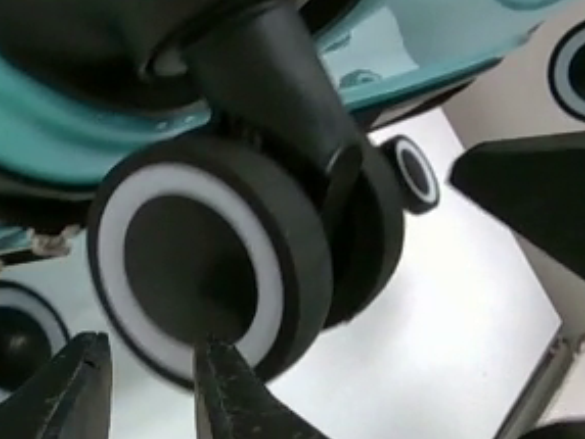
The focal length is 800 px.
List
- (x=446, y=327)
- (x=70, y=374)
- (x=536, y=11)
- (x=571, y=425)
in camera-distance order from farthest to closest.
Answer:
(x=446, y=327), (x=536, y=11), (x=571, y=425), (x=70, y=374)

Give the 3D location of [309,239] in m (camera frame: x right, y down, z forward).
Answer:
(0.003, 0.004, 0.158)

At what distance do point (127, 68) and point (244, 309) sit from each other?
0.199 ft

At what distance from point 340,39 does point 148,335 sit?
96 mm

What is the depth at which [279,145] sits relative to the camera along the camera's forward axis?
0.535ft

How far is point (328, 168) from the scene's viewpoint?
0.529ft

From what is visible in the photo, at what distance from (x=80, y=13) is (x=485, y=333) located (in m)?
0.523

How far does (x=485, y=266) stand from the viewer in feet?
2.218

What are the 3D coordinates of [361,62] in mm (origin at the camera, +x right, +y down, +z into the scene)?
(21, -51, 267)

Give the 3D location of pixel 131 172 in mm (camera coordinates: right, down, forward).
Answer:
(-34, -10, 167)

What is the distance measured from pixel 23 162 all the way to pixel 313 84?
0.274 feet

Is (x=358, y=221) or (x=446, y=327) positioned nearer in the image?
(x=358, y=221)

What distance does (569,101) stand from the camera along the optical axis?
0.433 meters

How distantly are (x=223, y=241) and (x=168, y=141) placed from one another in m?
0.024

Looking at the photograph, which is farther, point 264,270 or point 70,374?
point 264,270

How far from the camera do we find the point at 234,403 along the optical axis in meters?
0.103

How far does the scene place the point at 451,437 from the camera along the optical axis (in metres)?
0.545

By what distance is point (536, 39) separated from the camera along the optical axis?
0.698 metres

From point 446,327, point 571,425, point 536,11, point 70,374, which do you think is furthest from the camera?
point 446,327

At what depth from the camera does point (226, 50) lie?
0.161 metres

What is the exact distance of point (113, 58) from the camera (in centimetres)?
17.3

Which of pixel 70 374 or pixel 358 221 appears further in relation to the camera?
pixel 358 221

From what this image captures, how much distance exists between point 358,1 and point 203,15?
57 mm
